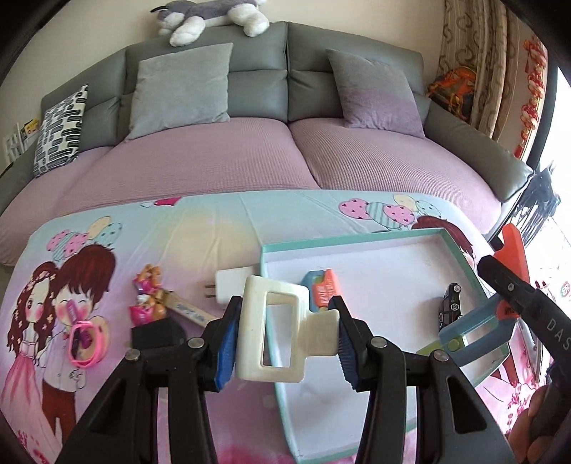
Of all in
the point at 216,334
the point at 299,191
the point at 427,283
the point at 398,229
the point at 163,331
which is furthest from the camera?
the point at 299,191

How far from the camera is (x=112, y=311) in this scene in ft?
0.670

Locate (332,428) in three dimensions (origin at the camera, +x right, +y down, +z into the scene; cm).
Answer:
(4.4, 16.7, 14.5)

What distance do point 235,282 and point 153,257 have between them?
0.136 m

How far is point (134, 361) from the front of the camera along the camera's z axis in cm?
6.1

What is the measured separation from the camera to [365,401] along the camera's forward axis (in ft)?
0.528

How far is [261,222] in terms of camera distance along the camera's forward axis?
31.7 cm

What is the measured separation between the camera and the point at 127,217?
1.031 ft

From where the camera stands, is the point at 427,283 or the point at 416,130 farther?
the point at 416,130

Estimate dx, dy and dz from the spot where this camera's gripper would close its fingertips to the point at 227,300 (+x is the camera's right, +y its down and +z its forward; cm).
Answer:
(-5.9, 2.2, 8.6)

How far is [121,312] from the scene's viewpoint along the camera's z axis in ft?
0.677

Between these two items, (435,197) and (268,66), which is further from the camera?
(268,66)

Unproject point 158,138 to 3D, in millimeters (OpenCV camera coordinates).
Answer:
(-404, -345, 561)

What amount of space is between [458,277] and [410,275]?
3.80 inches

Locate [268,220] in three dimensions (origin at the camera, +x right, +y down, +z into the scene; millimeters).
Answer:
(-23, -37, 322)

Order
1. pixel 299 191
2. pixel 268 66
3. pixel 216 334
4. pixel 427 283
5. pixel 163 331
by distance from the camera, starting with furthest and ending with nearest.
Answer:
1. pixel 268 66
2. pixel 299 191
3. pixel 427 283
4. pixel 163 331
5. pixel 216 334

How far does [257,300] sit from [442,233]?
33.2cm

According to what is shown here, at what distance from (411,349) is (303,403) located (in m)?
0.130

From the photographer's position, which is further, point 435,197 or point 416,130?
point 416,130

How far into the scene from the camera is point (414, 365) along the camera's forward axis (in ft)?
0.214

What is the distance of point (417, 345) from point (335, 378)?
0.339 feet

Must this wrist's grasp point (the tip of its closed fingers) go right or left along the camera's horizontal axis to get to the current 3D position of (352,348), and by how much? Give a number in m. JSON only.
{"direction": "right", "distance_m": 0.027}

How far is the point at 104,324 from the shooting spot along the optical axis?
7.53 inches

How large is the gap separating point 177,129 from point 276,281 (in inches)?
28.83

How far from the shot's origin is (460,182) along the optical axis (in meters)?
0.511

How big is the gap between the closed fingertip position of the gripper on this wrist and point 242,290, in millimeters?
101

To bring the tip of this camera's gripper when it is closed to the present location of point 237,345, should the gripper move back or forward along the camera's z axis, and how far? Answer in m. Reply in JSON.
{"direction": "back", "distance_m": 0.039}
